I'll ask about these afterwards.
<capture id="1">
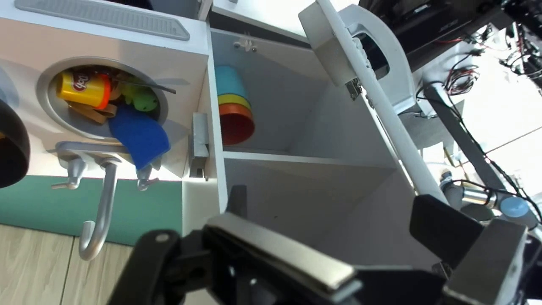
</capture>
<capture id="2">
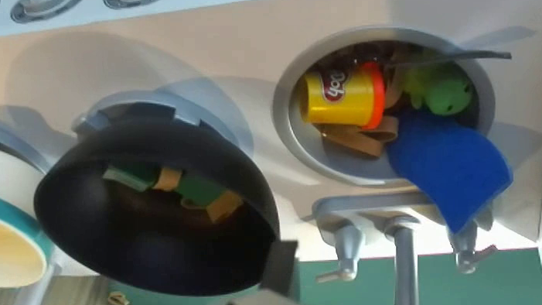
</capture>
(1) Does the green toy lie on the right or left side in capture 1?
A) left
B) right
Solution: A
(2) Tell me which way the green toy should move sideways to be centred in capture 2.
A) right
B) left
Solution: B
